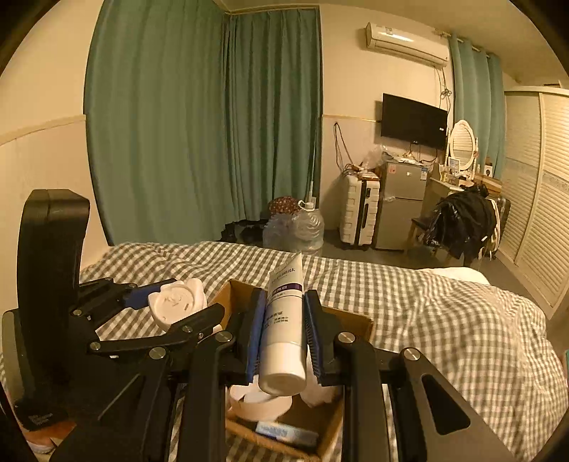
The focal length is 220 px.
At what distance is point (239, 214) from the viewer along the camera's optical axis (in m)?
2.345

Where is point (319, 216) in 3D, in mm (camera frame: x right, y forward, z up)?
(276, 1686, 174)

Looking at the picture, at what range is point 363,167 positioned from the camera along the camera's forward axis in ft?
6.145

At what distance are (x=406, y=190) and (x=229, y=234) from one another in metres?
1.671

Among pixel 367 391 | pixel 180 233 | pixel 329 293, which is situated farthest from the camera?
pixel 180 233

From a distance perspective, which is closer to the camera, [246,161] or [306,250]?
[306,250]

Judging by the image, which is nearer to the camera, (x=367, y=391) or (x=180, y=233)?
(x=367, y=391)

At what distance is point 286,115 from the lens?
6.358 ft

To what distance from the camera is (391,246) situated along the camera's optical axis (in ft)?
6.035

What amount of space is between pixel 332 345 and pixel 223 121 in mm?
2278

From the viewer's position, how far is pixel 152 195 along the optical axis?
1.053m

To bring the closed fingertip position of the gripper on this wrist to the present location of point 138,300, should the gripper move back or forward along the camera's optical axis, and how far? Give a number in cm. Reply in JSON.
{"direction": "forward", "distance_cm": 2.0}

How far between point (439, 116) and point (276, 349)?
96.68 inches

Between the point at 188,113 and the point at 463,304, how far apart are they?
5.639ft

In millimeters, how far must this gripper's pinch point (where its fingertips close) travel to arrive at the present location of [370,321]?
173

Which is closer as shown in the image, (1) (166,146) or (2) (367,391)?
(2) (367,391)

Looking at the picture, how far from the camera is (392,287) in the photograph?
1.320 feet

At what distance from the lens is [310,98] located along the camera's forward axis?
1824mm

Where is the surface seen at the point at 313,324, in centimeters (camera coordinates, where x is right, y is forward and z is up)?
(1.3, 8.9, -3.7)

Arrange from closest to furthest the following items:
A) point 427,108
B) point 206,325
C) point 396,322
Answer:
point 206,325, point 396,322, point 427,108

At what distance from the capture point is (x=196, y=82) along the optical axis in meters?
1.250

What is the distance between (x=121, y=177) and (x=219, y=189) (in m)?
1.214

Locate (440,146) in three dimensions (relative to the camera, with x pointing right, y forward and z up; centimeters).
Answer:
(157.4, 165.9, 93.1)

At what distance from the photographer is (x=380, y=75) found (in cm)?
152.5

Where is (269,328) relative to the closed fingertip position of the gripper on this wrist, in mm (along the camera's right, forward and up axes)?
(-8, -34, -5)

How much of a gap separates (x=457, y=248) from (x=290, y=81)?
2037 millimetres

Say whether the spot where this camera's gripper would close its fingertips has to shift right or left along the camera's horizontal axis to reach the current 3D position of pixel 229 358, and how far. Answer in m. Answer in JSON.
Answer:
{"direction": "left", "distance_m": 0.021}
